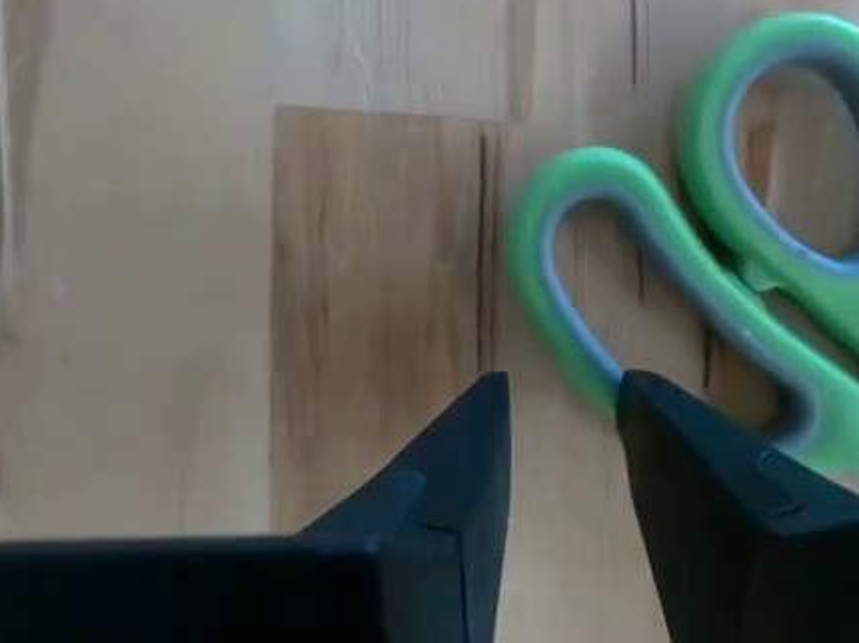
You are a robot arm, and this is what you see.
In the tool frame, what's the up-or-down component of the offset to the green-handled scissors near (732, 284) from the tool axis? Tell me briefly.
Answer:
Offset is 1.9 cm up.
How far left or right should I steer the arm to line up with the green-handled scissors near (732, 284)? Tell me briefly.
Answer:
Close to 2.7 cm to the right.
